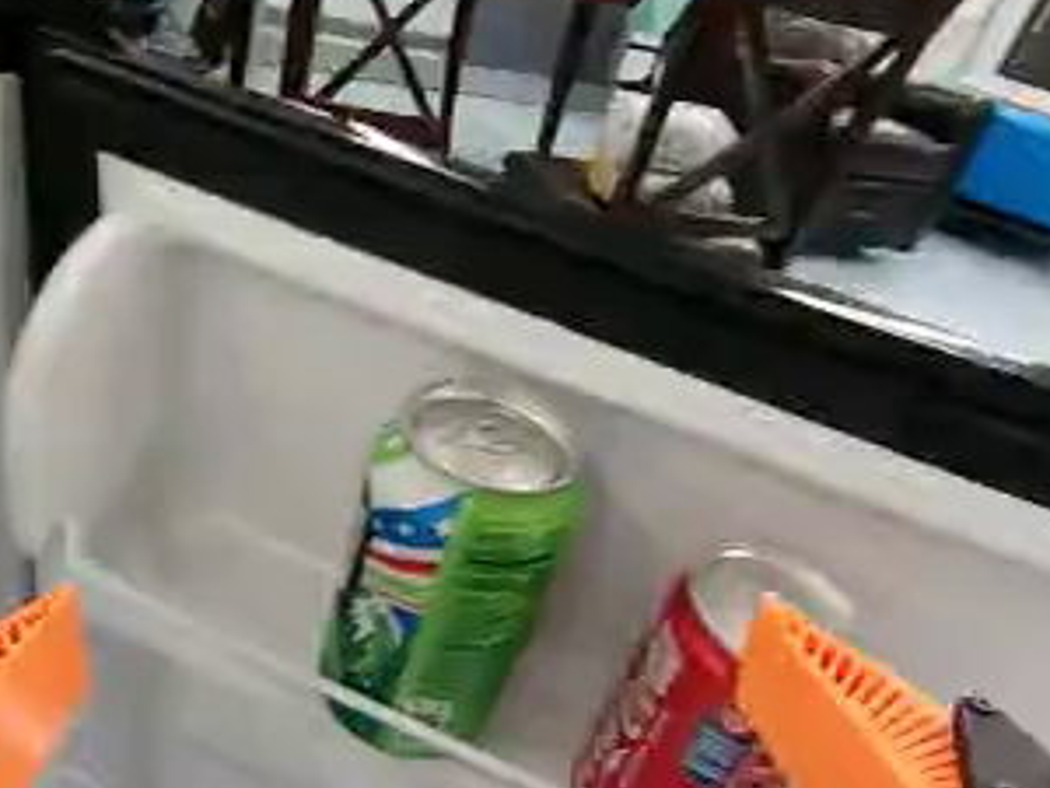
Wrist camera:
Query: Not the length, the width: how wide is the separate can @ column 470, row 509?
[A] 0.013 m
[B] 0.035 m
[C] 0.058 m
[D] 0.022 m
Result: C
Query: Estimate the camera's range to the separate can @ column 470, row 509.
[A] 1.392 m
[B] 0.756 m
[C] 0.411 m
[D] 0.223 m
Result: D
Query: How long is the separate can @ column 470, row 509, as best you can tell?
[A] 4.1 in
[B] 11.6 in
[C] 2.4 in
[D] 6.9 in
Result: A
